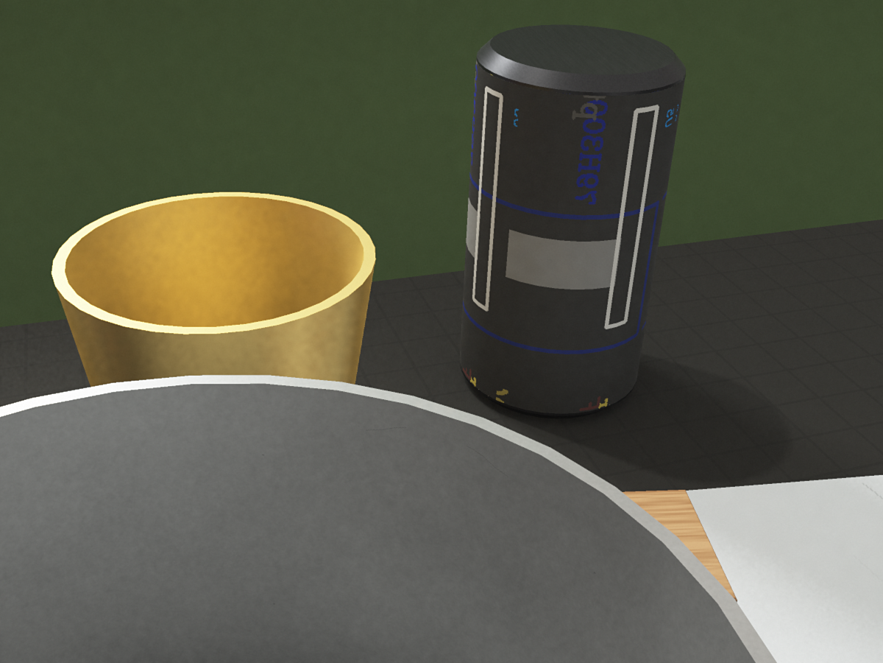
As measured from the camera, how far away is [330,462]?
0.681 feet

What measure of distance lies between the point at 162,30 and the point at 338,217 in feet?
1.203

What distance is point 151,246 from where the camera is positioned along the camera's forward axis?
0.965 feet

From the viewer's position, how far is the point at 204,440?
20.6cm

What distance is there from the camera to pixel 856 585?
293 millimetres

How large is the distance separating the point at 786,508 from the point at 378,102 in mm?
425

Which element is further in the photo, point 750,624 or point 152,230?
point 152,230

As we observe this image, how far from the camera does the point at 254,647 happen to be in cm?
23.4

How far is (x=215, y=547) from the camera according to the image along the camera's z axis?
21.9cm

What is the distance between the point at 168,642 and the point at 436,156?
1.663 feet

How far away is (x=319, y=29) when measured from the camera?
627mm

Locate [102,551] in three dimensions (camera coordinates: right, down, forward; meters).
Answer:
(-0.070, 0.045, 0.211)

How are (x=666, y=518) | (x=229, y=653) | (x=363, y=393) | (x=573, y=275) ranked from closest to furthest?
(x=363, y=393), (x=229, y=653), (x=666, y=518), (x=573, y=275)

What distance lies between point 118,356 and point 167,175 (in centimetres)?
42.5

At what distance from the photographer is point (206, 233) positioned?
0.301 meters

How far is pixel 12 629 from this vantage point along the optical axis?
0.684ft

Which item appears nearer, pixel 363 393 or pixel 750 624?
pixel 750 624

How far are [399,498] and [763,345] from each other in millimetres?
245

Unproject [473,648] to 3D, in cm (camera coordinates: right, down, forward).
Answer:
(0.7, 6.7, 21.5)

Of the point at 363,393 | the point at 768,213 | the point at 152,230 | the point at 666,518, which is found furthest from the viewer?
the point at 768,213

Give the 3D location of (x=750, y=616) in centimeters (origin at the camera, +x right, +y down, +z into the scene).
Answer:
(8.5, 7.8, 28.1)

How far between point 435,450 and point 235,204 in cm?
13.2
